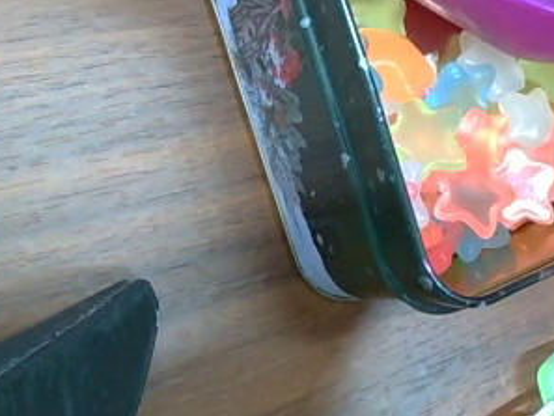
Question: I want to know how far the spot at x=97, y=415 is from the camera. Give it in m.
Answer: 0.129 m

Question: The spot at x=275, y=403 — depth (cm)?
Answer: 16.8 cm

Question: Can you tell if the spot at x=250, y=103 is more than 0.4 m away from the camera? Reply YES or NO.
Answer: NO

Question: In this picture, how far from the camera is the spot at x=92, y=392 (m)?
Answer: 0.127 m

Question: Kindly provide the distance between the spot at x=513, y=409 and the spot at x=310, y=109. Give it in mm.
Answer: 108 mm

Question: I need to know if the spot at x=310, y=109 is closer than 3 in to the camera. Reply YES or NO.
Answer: NO

